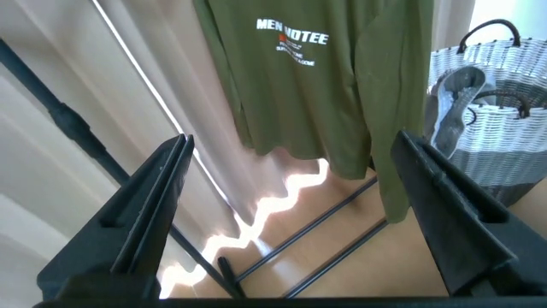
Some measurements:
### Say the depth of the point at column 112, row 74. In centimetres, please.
57.0 cm

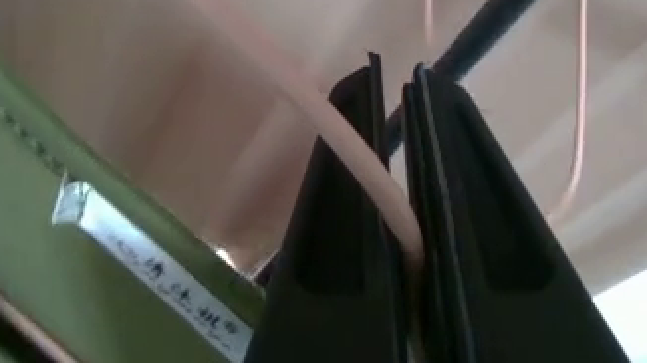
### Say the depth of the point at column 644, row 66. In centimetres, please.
81.8 cm

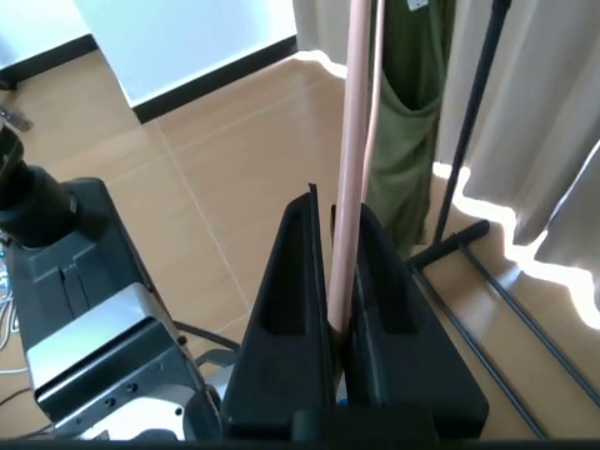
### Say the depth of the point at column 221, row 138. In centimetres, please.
164.7 cm

